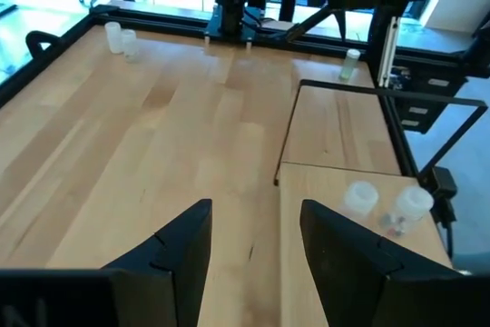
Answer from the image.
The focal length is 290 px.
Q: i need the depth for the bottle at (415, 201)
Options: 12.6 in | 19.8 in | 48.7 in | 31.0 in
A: 12.6 in
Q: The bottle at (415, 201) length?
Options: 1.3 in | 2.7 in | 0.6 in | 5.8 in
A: 2.7 in
